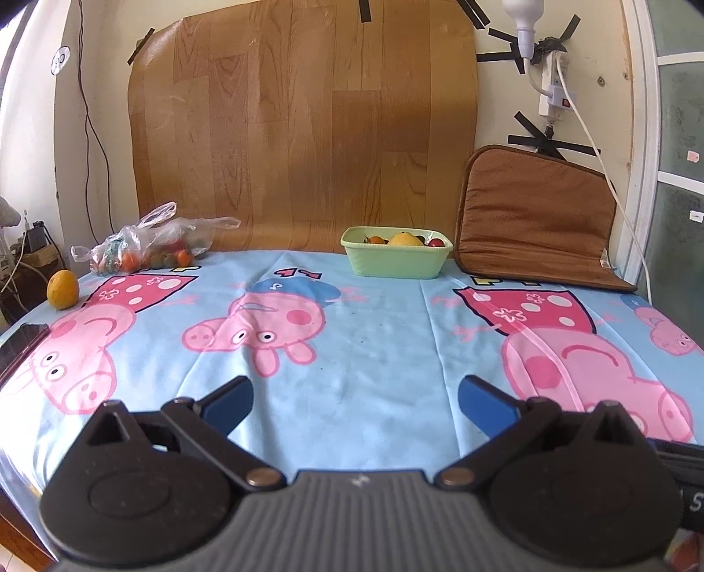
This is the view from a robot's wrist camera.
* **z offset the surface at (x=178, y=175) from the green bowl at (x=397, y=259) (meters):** 0.135
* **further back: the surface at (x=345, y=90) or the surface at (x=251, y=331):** surface at (x=345, y=90)
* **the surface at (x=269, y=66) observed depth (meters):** 0.499
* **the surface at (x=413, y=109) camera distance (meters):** 0.516
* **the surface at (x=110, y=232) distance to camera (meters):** 0.664
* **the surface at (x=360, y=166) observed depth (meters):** 0.586
